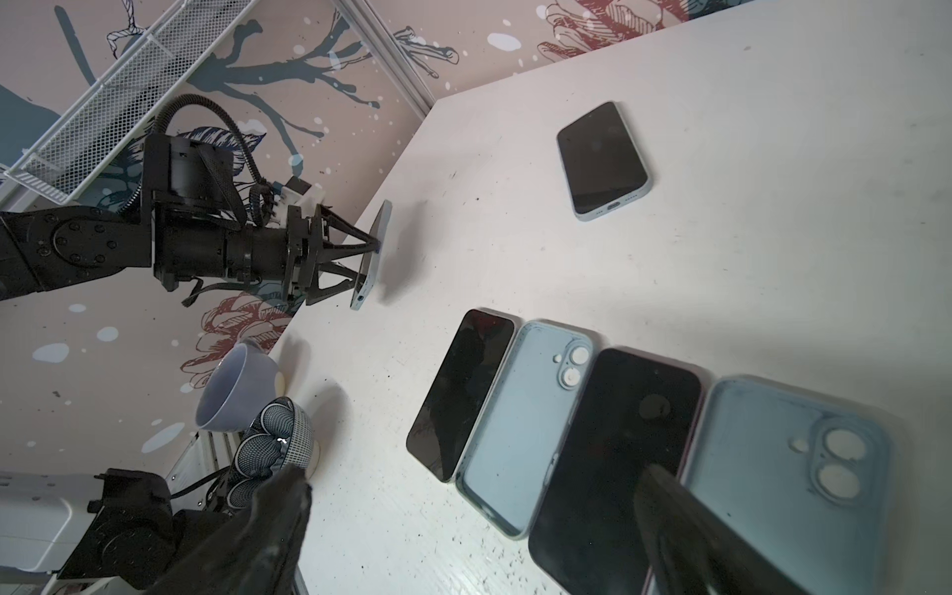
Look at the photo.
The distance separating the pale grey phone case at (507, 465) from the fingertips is 18.8cm.
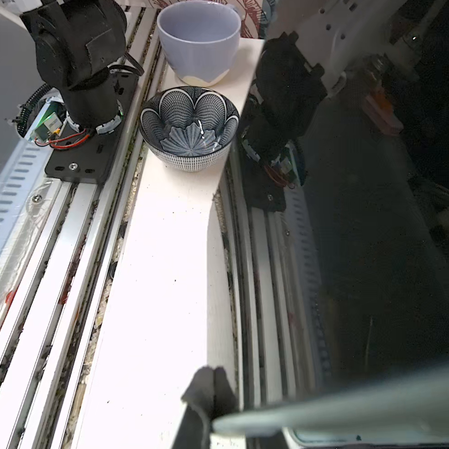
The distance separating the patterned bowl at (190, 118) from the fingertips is 35.0cm.
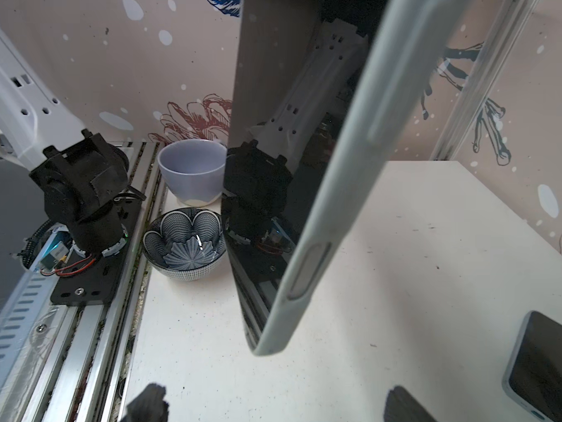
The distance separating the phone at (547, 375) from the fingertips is 41.4cm.
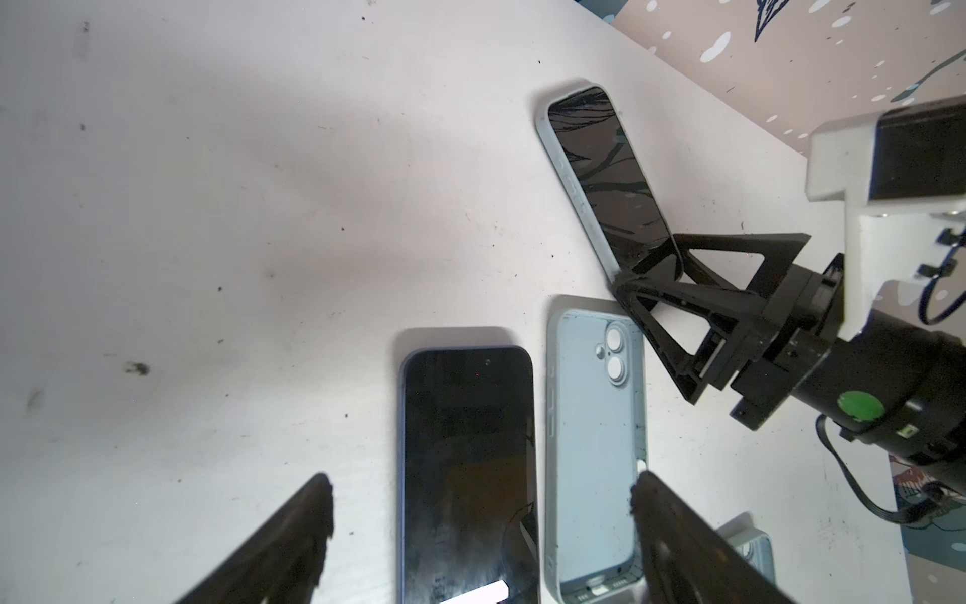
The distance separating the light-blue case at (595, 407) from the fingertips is 14.3cm.
